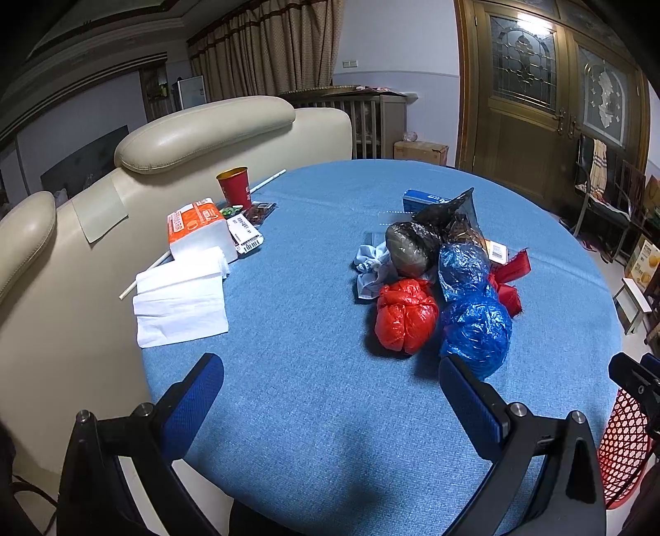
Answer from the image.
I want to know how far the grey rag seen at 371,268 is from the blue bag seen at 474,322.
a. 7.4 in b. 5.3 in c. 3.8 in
b. 5.3 in
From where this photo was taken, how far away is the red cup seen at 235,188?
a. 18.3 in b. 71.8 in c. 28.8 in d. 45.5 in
a. 18.3 in
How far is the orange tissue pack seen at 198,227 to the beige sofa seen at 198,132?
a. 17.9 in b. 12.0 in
b. 12.0 in
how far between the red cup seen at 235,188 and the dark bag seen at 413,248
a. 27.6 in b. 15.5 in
b. 15.5 in
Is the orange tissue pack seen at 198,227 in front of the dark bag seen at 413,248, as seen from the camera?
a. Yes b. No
b. No
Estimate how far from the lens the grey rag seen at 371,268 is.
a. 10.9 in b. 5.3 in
a. 10.9 in
